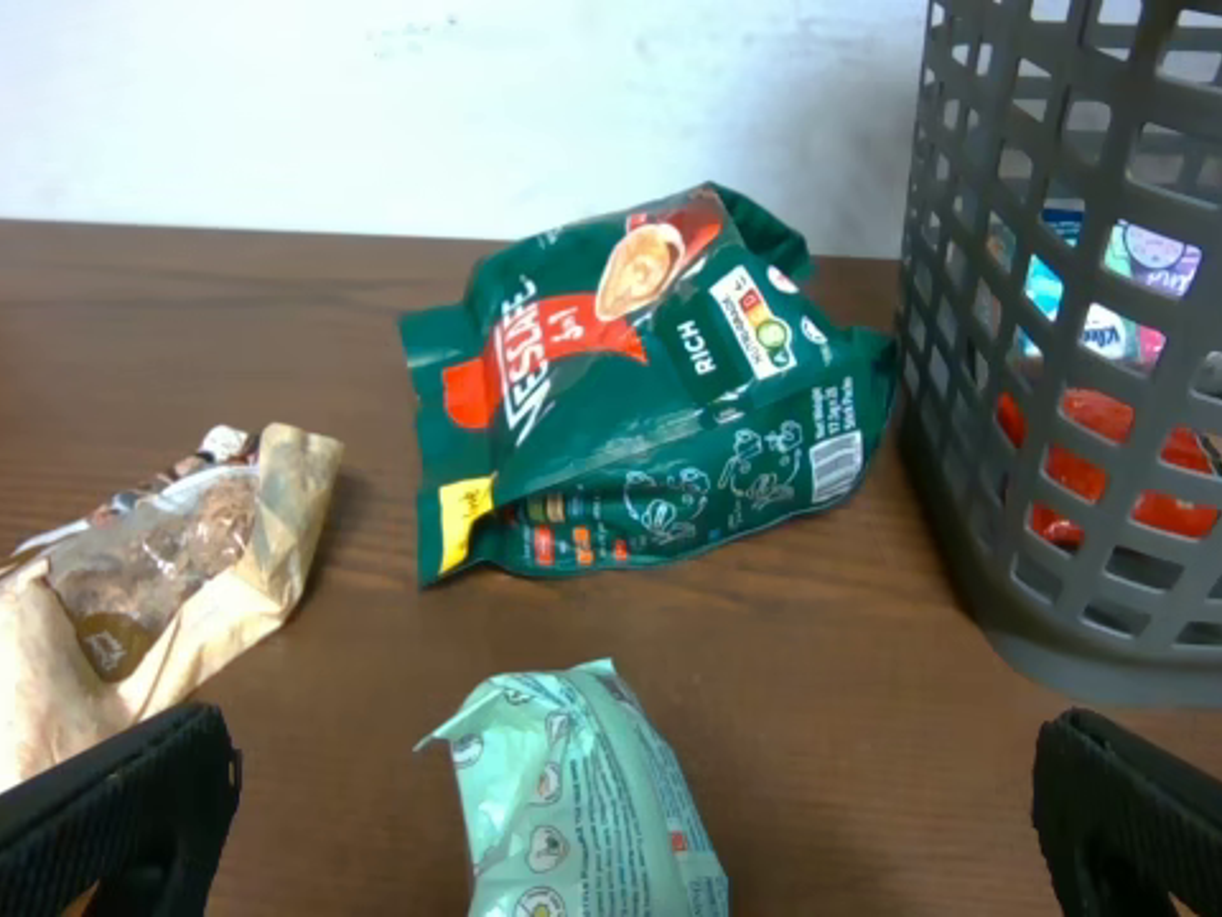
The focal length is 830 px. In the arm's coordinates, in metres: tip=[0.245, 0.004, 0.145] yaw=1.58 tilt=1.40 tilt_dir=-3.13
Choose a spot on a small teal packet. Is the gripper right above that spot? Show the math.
Small teal packet: at (589, 844)
Spot straight below the gripper: below the image
Gap right in the image ≈ -0.007 m
Gap up in the image ≈ 0.050 m
Image right, in the arm's axes = (cos(yaw), sin(yaw)) = (cos(1.58), sin(1.58)) = (-0.009, 1.000)
Image up, in the arm's axes = (-sin(yaw), cos(yaw)) = (-1.000, -0.009)
Move = gap right × image right + gap up × image up = -0.007 × (-0.009, 1.000) + 0.050 × (-1.000, -0.009) = (-0.050, -0.007) m
Goal = tip + move = (0.245, 0.004) + (-0.050, -0.007) = (0.195, -0.003) m
Length of the move = √((-0.050)² + (-0.007)²) = 0.050 m
Lined up (within 0.02 m)? 0.050 ≥ 0.02, so no
